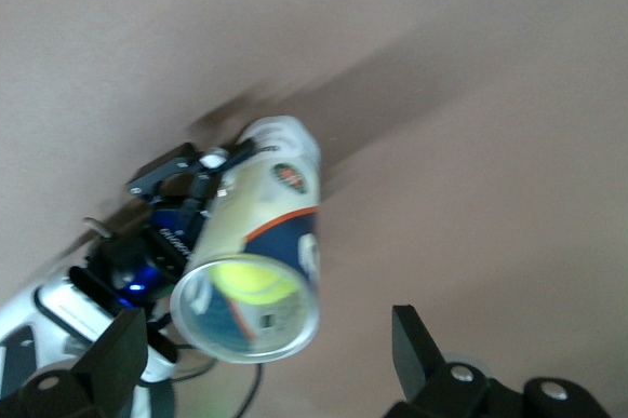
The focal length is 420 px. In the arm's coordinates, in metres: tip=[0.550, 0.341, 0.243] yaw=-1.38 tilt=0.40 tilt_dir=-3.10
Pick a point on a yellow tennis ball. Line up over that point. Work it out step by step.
Yellow tennis ball: pixel (248, 283)
Where the gripper would land: (299, 96)
Gap right in the image ≈ -0.021 m
Gap up in the image ≈ -0.043 m
Image right, in the arm's axes = (cos(yaw), sin(yaw)) = (cos(-1.38), sin(-1.38)) = (0.190, -0.982)
Image up, in the arm's axes = (-sin(yaw), cos(yaw)) = (0.982, 0.190)
Move = gap right * image right + gap up * image up = -0.021 * (0.190, -0.982) + (-0.043) * (0.982, 0.190) = (-0.046, 0.012) m
Goal = tip + move = (0.550, 0.341) + (-0.046, 0.012) = (0.504, 0.353) m
Distance to move = sqrt((-0.046)^2 + 0.012^2) = 0.048 m
Lined up before moving (within 0.02 m)? 0.048 >= 0.02, so no
